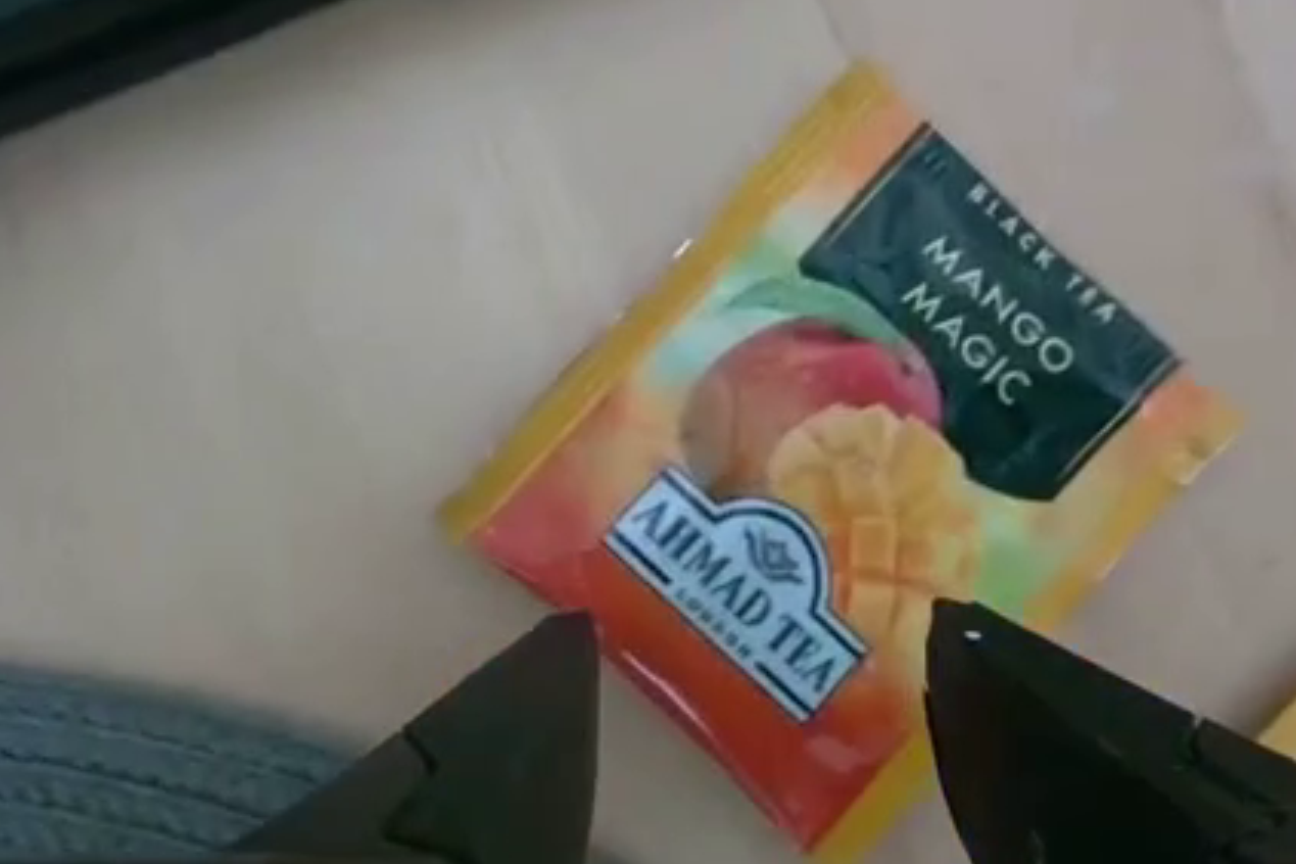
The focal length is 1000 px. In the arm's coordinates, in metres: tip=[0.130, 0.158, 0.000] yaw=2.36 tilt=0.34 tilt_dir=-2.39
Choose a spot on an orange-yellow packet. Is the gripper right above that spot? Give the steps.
Orange-yellow packet: pixel (841, 522)
Going straight down, the gripper lands at: (741, 605)
Gap right in the image ≈ 0.013 m
Gap up in the image ≈ 0.010 m
Image right, in the arm's axes = (cos(yaw), sin(yaw)) = (cos(2.36), sin(2.36)) = (-0.710, 0.704)
Image up, in the arm's axes = (-sin(yaw), cos(yaw)) = (-0.704, -0.710)
Move = gap right × image right + gap up × image up = 0.013 × (-0.710, 0.704) + 0.010 × (-0.704, -0.710) = (-0.016, 0.002) m
New position = tip + move = (0.130, 0.158) + (-0.016, 0.002) = (0.114, 0.160) m
Length of the move = √((-0.016)² + 0.002²) = 0.016 m
Lined up (within 0.02 m)? 0.016 < 0.02, so yes
